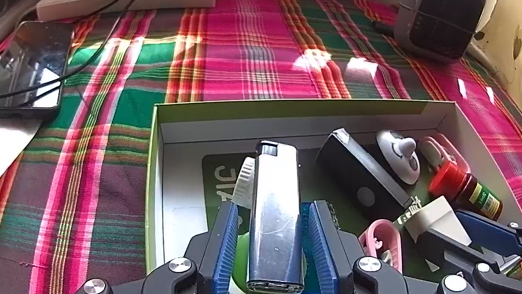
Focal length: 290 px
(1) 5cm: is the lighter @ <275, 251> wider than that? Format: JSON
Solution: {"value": false}
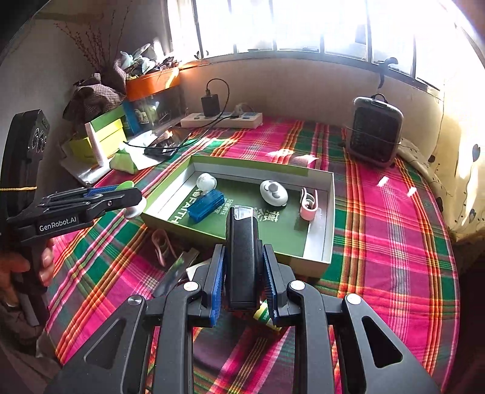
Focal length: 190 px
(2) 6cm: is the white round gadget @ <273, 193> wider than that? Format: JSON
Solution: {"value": false}
